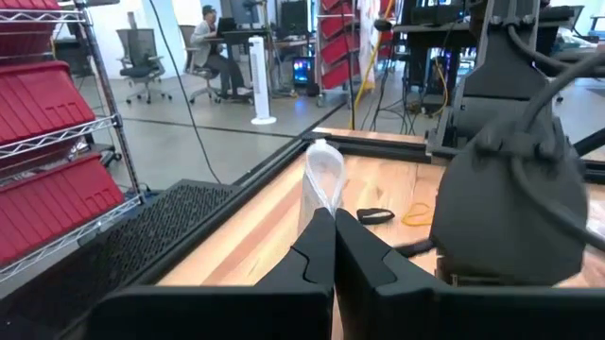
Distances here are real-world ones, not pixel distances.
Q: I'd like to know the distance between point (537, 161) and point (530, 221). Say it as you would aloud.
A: Three centimetres.
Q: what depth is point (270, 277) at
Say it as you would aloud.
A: Six centimetres.
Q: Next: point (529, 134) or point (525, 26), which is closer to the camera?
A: Point (529, 134).
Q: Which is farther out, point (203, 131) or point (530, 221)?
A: Point (203, 131).
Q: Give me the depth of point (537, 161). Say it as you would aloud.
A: Sixteen centimetres.
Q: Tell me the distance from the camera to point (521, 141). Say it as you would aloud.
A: Sixteen centimetres.
